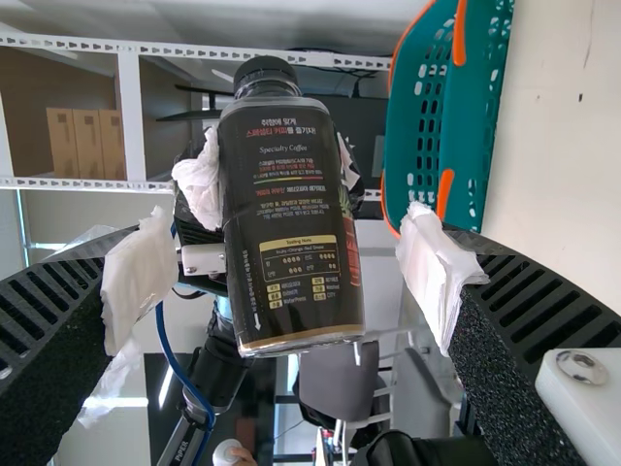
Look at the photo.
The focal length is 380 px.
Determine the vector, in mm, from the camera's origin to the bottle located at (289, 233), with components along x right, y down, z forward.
(-10, 0, 170)

